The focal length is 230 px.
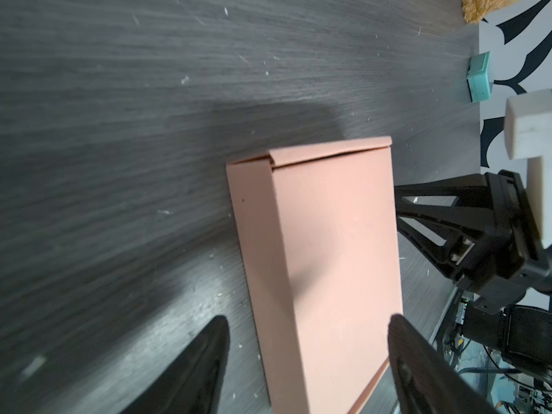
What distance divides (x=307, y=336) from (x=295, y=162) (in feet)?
0.253

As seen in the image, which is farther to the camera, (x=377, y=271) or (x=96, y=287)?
(x=377, y=271)

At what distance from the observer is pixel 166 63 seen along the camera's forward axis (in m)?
0.106

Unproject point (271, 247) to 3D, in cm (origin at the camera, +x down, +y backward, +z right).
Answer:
(1.7, -10.8, -0.1)

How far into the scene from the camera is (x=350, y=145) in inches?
4.74

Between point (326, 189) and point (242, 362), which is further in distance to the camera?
point (242, 362)

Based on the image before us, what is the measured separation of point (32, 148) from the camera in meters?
0.087

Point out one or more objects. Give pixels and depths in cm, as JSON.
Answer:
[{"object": "box", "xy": [324, 251], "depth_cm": 11.5}]

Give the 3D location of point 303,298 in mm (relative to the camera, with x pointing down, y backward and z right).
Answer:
(40, -109, 14)

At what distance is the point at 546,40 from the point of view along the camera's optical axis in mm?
384

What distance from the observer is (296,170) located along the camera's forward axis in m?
0.102

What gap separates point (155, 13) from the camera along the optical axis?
4.02 inches

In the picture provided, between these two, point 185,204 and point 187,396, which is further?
point 185,204

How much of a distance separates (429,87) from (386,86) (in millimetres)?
118

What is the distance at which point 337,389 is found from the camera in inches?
5.04

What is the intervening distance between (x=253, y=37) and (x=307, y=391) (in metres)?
0.174

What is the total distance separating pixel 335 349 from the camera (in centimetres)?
12.5

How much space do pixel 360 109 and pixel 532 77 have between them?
0.553 meters
